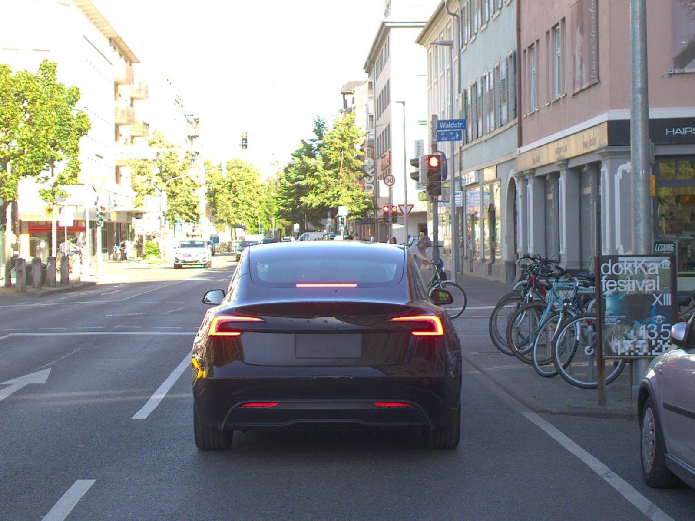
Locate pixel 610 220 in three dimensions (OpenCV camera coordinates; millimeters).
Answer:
(5996, -907, 34097)

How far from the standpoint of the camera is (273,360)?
9.28 meters

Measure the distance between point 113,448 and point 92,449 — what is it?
0.48 feet

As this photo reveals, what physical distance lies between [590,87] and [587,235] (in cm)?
375

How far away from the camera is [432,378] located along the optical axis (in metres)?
9.55

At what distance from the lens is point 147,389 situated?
48.0ft

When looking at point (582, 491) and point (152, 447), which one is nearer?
point (582, 491)

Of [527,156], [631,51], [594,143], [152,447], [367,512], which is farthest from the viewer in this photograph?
[527,156]

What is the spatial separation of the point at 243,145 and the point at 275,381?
5958cm

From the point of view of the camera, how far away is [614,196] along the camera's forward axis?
1250 inches

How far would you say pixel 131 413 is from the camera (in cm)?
1261

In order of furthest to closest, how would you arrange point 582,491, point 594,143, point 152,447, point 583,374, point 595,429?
point 594,143 → point 583,374 → point 595,429 → point 152,447 → point 582,491

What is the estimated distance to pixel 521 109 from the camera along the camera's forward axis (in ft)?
151

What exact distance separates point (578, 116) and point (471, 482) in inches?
1114

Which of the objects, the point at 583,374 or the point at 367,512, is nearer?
the point at 367,512

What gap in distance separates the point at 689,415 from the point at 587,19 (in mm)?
27920

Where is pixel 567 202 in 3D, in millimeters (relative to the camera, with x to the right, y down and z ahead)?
(5765, -1510, 39135)

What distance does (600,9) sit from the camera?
110 ft

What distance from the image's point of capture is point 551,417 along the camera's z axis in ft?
40.6

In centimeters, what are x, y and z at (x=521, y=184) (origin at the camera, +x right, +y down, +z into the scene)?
(545, -236, 4661)

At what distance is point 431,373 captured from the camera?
9.56m

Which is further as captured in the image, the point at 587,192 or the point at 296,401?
the point at 587,192

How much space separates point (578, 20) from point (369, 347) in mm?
28461
